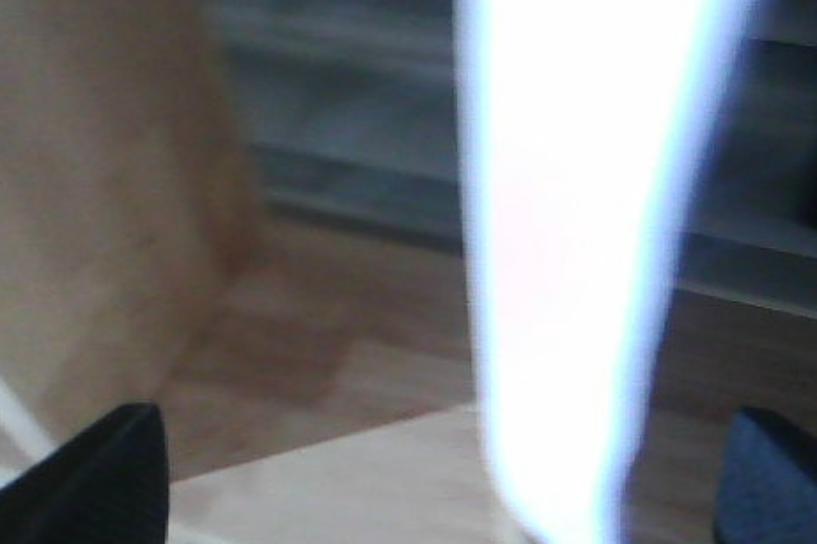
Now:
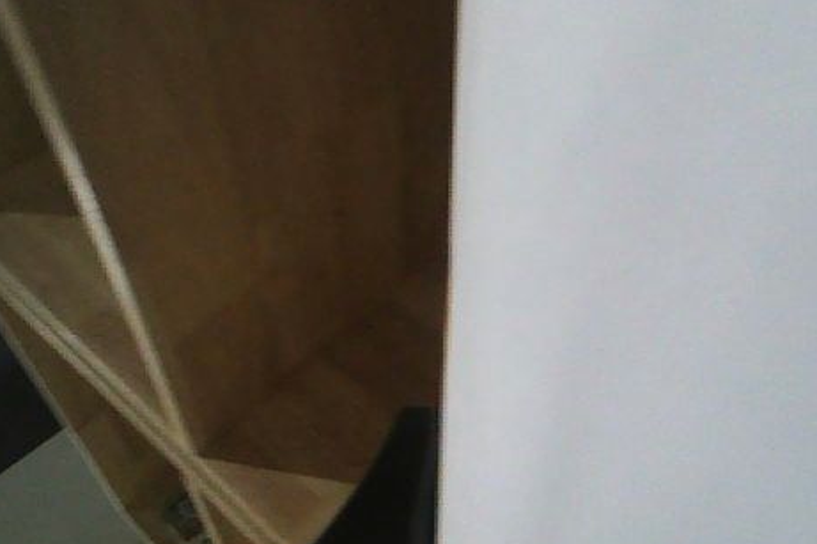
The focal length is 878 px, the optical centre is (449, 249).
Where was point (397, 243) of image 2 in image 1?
[209, 257]
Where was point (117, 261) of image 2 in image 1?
out of view
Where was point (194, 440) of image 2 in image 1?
hidden
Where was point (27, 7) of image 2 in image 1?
out of view
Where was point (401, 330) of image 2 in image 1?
[241, 330]
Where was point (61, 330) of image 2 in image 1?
out of view
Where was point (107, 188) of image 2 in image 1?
out of view
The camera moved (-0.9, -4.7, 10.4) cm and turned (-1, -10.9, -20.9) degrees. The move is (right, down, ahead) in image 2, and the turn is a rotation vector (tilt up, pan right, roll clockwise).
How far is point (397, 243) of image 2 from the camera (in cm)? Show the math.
Same point in image 1: (209, 257)
Lens distortion: small
Corrected for the turn = (209, 257) rotated by (1, 10.9, 20.9) degrees = (393, 188)
Disparity in y = 188 − 243 = -55 px
Pixels from centre = 188 − 249 = -61 px
Depth = (focal length × move down − pixels from centre × move ahead) / disparity = (878 × (-4.7) − (-61) × 10.4) / (-55) = (-4126.6 − (-634.4)) / (-55) = -3492.2 / (-55) = 63.5 cm
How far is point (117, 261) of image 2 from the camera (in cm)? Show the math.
Same point in image 1: out of view, so can't triangulate
Estimated depth ≈ 41.6 cm
